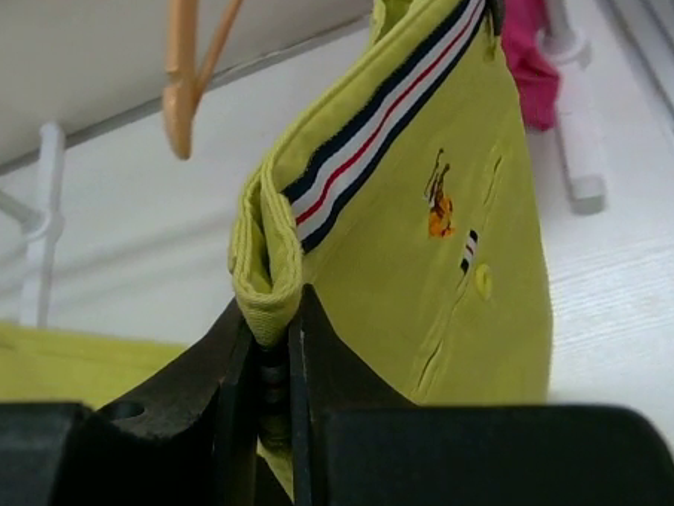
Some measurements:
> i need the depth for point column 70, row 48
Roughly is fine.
77 cm
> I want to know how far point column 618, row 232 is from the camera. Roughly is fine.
54 cm
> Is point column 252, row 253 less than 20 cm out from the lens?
yes
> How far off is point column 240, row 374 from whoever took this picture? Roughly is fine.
9 cm
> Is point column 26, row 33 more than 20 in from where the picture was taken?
yes
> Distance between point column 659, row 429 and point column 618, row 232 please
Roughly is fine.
17 cm
